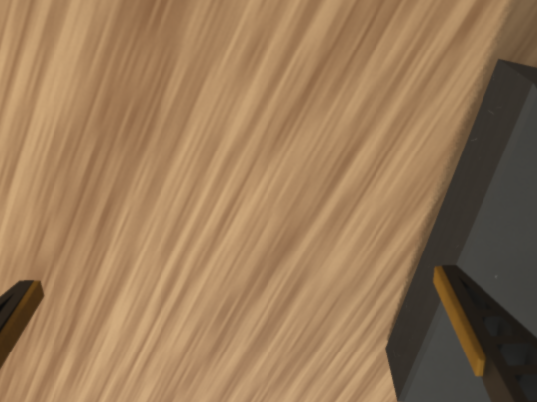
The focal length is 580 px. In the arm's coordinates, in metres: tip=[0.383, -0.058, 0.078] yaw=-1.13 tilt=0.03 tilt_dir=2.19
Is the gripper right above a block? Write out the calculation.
Block: at (523, 218)
Spot straight below the gripper: (248, 197)
Offset right in the picture ≈ 0.067 m
Offset up in the picture ≈ 0.005 m (as if seen from straight overhead; perspective puts the point's pixel below the landing spot)
Picture right, in the arm's axes = (cos(yaw), sin(yaw)) = (cos(-1.13), sin(-1.13)) = (0.427, -0.904)
Picture up, in the arm's axes = (-sin(yaw), cos(yaw)) = (0.904, 0.427)
Move = offset right × picture right + offset up × picture up = 0.067 × (0.427, -0.904) + 0.005 × (0.904, 0.427) = (0.033, -0.058) m
Goal = tip + move = (0.383, -0.058) + (0.033, -0.058) = (0.416, -0.116) m
Distance to move = √(0.033² + (-0.058)²) = 0.067 m
Lined up (within 0.02 m)? 0.067 ≥ 0.02, so no
